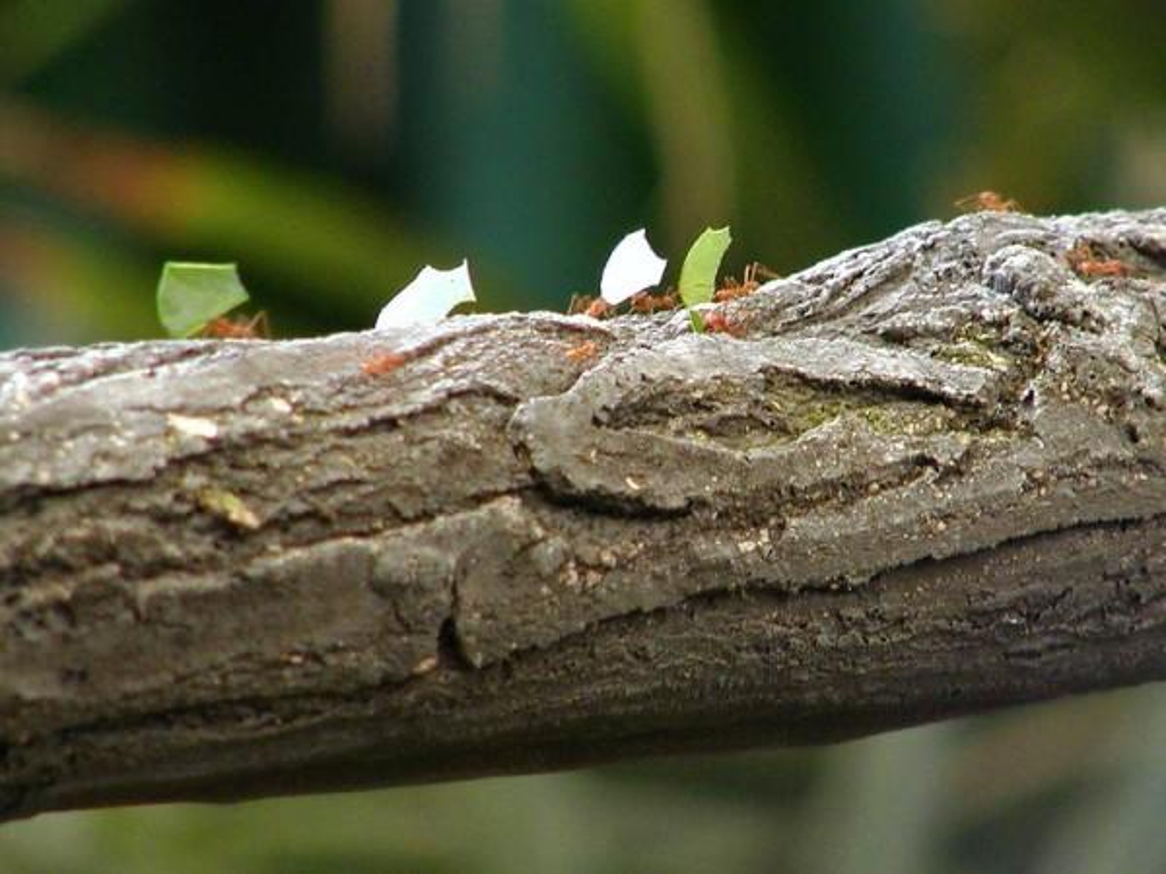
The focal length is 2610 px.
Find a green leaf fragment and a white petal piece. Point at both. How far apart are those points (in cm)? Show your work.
Green leaf fragment: pixel (197, 296), depth ≈ 32.7 cm
White petal piece: pixel (428, 298), depth ≈ 33.7 cm
Gap across the image ≈ 2.8 cm
Depth gap = 33.7 − 32.7 = 1.0 cm
Distance = √(gap across the image² + depth gap²) = √(2.8² + 1.0²) = 3.0 cm
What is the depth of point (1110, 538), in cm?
31.5
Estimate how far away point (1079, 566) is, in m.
0.313
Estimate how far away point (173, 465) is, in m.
0.271
